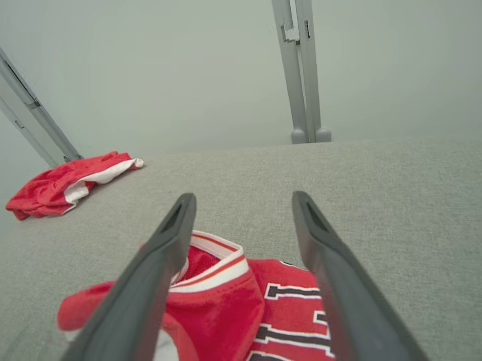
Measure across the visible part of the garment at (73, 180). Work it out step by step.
Real size ≈ 24.0 cm
Edge pixels: (15, 215), (118, 154)
Size in the image = √((118 − 15)² + (215 − 154)²) = 120 px
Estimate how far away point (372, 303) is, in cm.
6.1
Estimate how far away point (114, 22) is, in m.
0.67
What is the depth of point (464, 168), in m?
0.27
